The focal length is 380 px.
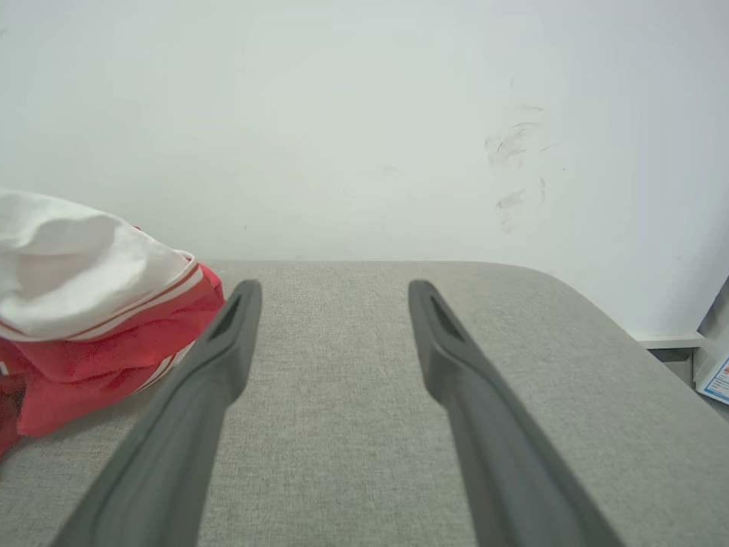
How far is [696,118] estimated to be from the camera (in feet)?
1.994

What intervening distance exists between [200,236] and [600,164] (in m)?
0.672

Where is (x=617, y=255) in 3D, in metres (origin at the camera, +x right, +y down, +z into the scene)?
(0.470, -0.034, 0.720)

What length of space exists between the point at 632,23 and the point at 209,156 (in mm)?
641

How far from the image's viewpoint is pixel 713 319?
80.7 cm

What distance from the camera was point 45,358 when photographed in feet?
0.547

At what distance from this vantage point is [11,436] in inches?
7.38

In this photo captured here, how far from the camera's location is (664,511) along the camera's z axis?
0.212 m

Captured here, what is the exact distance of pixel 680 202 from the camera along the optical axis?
0.679 meters

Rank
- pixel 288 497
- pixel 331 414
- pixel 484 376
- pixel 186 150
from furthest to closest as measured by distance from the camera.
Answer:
pixel 186 150 → pixel 331 414 → pixel 288 497 → pixel 484 376

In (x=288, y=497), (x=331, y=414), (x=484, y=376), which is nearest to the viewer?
(x=484, y=376)

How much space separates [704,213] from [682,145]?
156mm

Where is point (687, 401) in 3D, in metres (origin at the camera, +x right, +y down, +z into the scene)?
(0.247, 0.098, 0.295)

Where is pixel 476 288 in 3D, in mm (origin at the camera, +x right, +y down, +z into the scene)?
(120, 16, 411)

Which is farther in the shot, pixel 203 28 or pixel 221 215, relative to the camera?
pixel 221 215

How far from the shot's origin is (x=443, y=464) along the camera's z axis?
22.1 cm

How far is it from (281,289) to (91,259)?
207 millimetres

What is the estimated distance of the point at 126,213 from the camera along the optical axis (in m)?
0.562

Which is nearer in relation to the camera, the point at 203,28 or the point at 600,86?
the point at 203,28

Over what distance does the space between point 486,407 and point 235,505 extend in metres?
0.170

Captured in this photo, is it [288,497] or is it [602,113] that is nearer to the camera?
[288,497]

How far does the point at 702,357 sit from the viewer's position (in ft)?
2.686

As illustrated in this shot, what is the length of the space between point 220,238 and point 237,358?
22.54 inches
